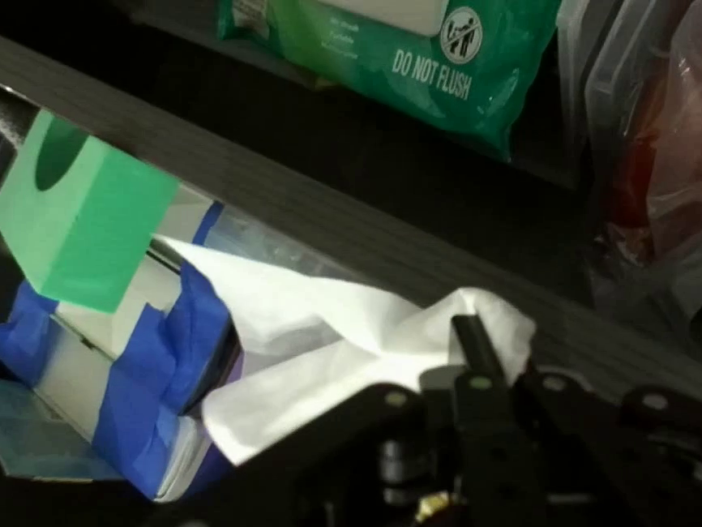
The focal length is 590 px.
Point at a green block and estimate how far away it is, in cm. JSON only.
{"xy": [82, 201], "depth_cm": 27.1}
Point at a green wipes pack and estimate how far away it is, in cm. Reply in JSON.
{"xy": [438, 57], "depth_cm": 35.1}
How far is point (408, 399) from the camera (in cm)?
11.8
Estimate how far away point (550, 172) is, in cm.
49.4
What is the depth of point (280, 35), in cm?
39.4
